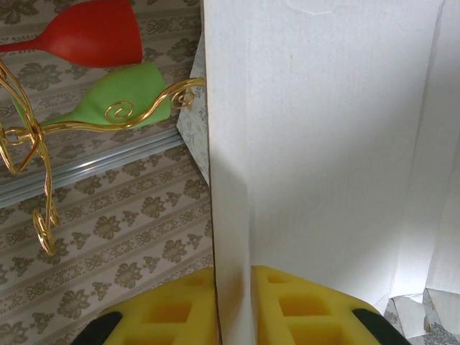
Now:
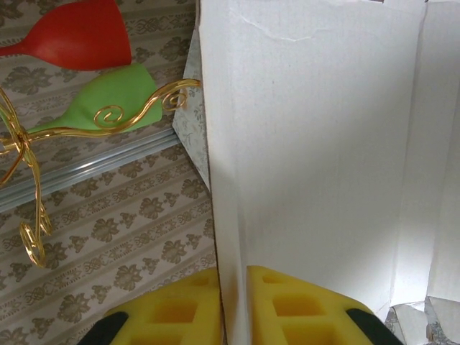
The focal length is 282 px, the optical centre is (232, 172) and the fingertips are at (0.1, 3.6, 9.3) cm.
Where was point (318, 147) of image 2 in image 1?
[330, 135]
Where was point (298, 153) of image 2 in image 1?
[312, 140]
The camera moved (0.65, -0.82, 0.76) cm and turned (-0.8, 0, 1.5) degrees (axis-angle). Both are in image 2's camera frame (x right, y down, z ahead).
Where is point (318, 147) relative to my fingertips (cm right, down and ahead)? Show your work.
In image 1: (330, 135)
Lens distortion: small
Corrected for the turn = (330, 135) rotated by (0.8, 0, -1.5) degrees = (329, 128)
Shift in y = 128 - 147 = -19 px
Pixels from centre = 128 - 172 = -44 px
Depth = (focal length × move down - pixels from centre × move ahead) / shift = (282 × (-0.82) - (-44) × 0.76) / (-19) = (-231.24 - (-33.44)) / (-19) = -197.8 / (-19) = 10.4 cm
Right of the camera = (x - centre x) × depth / focal length = (318 - 232) × 10.4 / 282 = 3.2 cm
Down from the camera = (y - centre y) × depth / focal length = (147 - 172) × 10.4 / 282 = -0.9 cm
Offset = (right, down, depth) - fingertips = (3.2, -0.9, 10.4) - (0.1, 3.6, 9.3) = (3.1, -4.5, 1.1) cm
Between the fingers? no
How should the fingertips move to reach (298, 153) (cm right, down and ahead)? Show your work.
In image 1: (312, 140)
Lens distortion: small
Corrected for the turn = (312, 140) rotated by (0.8, 0, -1.5) degrees = (311, 134)
Shift in y = 134 - 153 = -19 px
Pixels from centre = 134 - 172 = -38 px
Depth = (focal length × move down - pixels from centre × move ahead) / shift = (282 × (-0.82) - (-38) × 0.76) / (-19) = (-231.24 - (-28.88)) / (-19) = -202.36 / (-19) = 10.7 cm
Right of the camera = (x - centre x) × depth / focal length = (298 - 232) × 10.7 / 282 = 2.5 cm
Down from the camera = (y - centre y) × depth / focal length = (153 - 172) × 10.7 / 282 = -0.7 cm
Offset = (right, down, depth) - fingertips = (2.5, -0.7, 10.7) - (0.1, 3.6, 9.3) = (2.4, -4.3, 1.4) cm
Between the fingers? no
